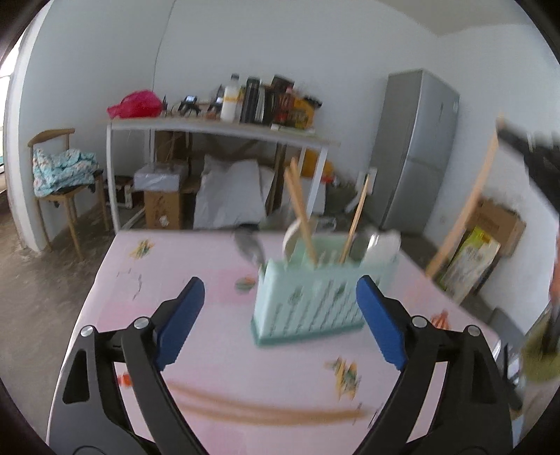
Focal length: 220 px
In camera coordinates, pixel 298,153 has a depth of 206 cm.
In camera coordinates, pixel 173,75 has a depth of 163 cm.
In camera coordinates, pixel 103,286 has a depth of 26 cm.
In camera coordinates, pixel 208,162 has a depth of 140 cm.
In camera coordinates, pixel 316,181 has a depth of 95 cm.
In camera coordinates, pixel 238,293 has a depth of 34 cm.
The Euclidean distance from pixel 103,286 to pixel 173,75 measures 230 cm.
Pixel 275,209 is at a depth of 166 cm.
